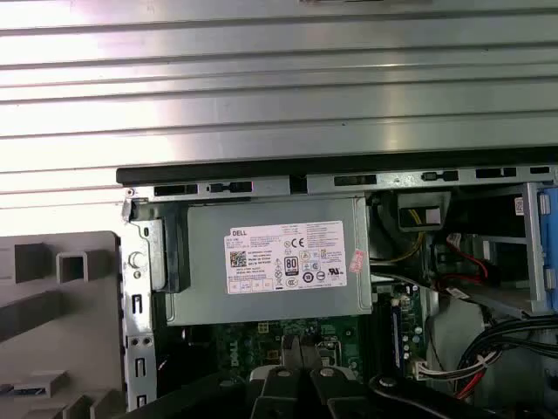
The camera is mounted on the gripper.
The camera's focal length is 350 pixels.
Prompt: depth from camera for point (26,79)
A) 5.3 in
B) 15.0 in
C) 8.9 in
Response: B) 15.0 in

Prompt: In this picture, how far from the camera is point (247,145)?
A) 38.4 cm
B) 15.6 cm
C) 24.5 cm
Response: A) 38.4 cm

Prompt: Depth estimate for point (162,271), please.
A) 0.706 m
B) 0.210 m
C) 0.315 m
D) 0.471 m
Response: B) 0.210 m

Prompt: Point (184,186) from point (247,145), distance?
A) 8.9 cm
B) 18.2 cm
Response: B) 18.2 cm

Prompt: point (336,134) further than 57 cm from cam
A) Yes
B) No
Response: B) No

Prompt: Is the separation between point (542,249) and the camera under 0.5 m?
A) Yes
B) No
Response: A) Yes

